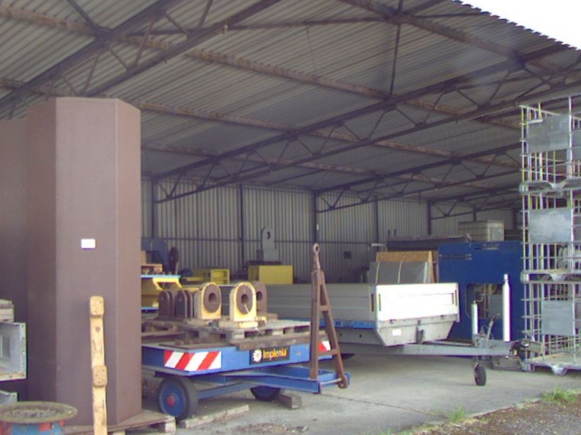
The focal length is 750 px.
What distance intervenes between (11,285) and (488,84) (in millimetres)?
13567

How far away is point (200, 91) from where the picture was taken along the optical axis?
51.1 ft

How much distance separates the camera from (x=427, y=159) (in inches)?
1014

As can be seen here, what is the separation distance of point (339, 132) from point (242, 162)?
12.5 ft

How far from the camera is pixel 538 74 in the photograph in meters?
17.5

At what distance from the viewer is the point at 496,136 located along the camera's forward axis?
23371 mm

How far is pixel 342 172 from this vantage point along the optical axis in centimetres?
2658

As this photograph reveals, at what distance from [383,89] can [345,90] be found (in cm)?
81

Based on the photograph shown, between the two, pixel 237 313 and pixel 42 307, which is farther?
pixel 237 313

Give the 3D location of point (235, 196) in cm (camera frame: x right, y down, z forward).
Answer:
(-187, -68, 2541)

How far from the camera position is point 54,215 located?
574 cm

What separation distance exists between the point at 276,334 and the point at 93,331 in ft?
6.80

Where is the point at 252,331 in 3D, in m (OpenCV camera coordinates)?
(-0.39, 1.07, 7.41)

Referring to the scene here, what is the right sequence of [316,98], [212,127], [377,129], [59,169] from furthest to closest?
[377,129] > [212,127] > [316,98] > [59,169]

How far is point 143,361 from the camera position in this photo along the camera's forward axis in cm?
670

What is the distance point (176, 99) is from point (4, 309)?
1106 centimetres

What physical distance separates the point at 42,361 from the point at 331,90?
11925 mm

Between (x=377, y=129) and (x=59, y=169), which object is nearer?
(x=59, y=169)

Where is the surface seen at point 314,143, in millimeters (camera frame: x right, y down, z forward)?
(591, -1982, 21485)

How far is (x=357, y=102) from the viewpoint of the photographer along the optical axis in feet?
58.8

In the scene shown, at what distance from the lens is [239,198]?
83.9ft

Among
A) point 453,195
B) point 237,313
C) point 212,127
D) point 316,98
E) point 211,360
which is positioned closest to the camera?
point 211,360
